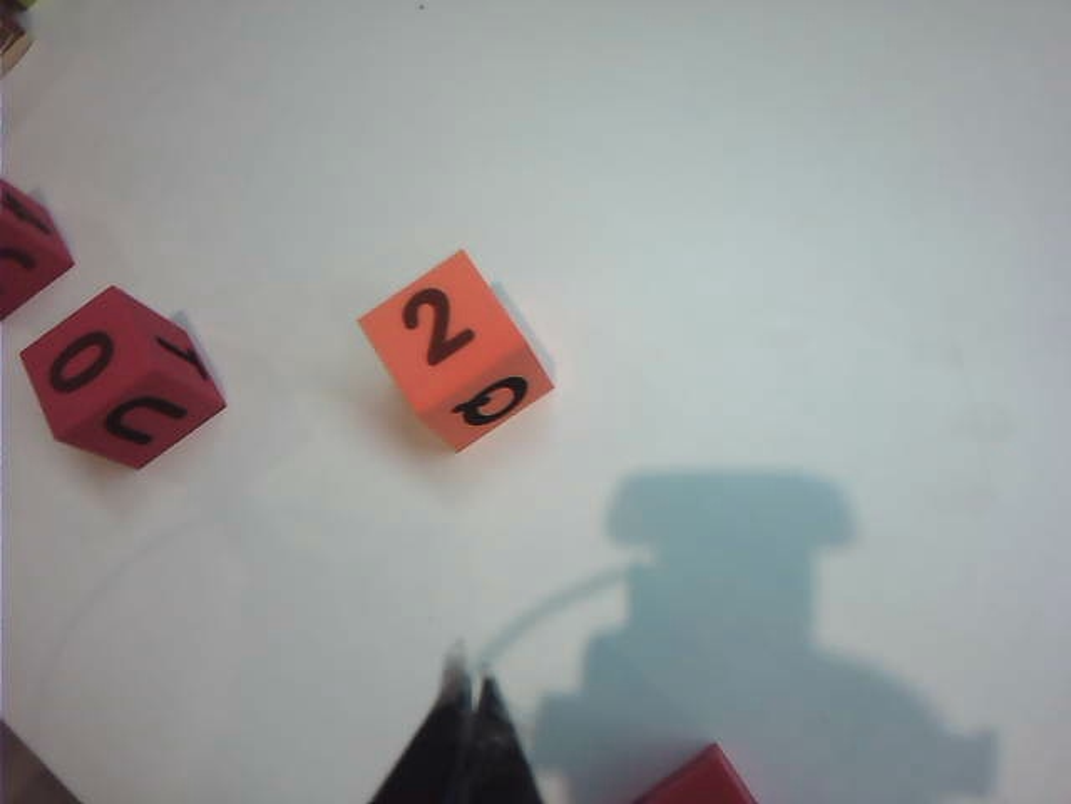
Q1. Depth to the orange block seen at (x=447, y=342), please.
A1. 28.7 cm

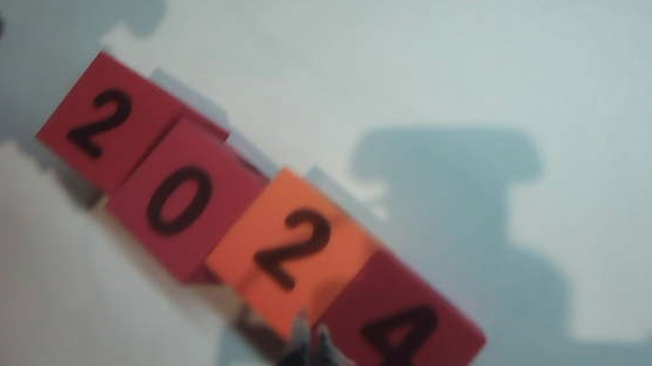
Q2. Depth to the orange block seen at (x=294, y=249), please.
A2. 20.2 cm

